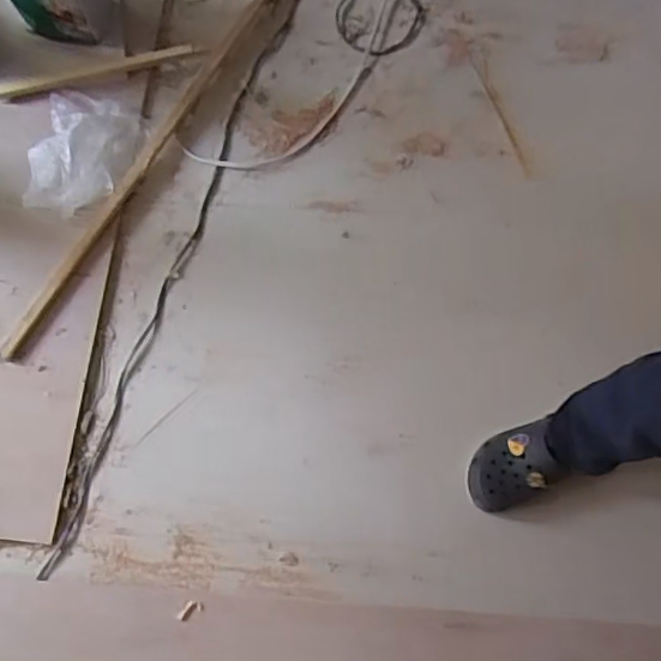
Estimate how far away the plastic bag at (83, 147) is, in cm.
125.4
